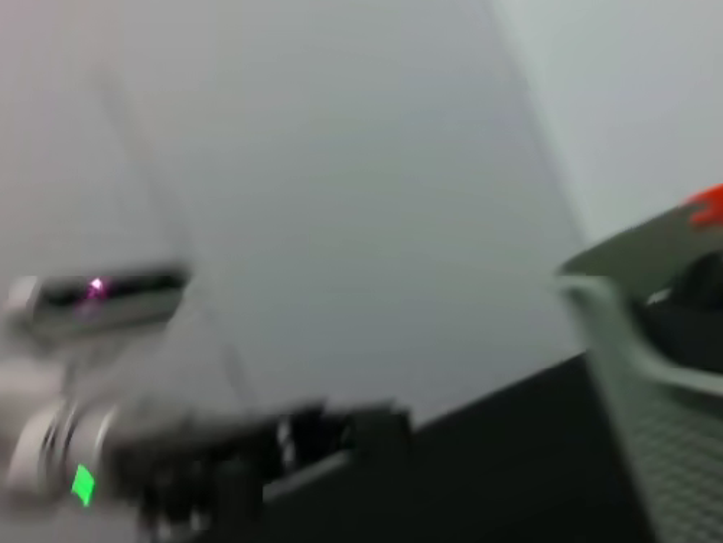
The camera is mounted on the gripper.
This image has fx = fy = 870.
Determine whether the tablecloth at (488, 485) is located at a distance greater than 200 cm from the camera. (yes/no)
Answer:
no
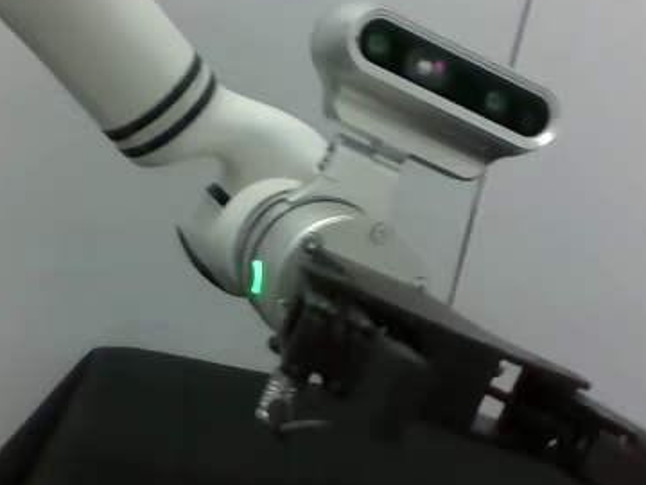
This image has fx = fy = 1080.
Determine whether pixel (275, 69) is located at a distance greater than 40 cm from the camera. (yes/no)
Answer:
yes
